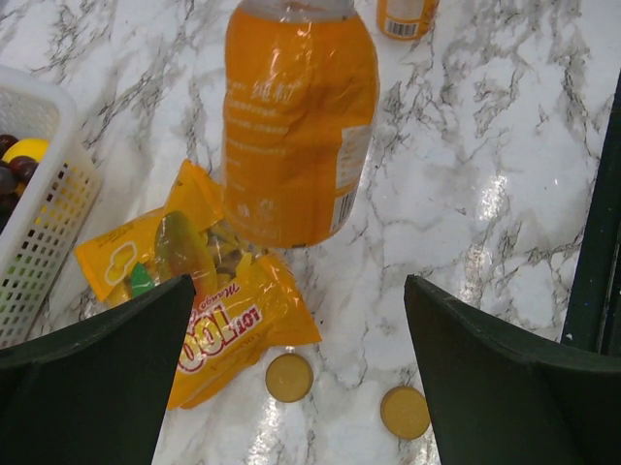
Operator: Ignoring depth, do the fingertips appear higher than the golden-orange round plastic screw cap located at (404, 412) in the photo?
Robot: yes
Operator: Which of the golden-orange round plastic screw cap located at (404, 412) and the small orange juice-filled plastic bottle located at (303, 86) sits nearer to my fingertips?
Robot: the small orange juice-filled plastic bottle
